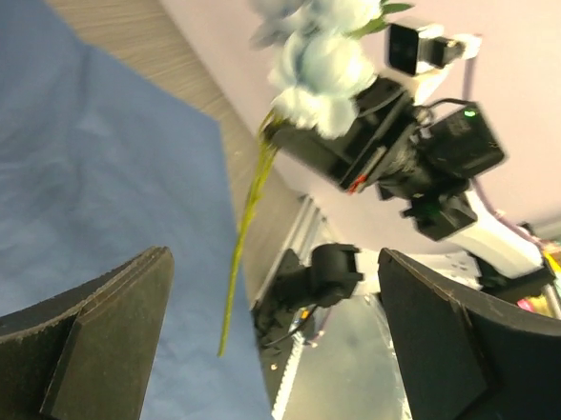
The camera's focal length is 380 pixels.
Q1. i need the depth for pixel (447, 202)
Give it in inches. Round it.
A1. 16 inches

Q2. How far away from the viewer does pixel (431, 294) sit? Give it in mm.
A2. 96 millimeters

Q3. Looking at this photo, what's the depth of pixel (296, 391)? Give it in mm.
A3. 584 millimeters

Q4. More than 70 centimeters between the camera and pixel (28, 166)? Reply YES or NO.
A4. NO

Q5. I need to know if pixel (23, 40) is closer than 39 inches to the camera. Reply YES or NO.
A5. YES

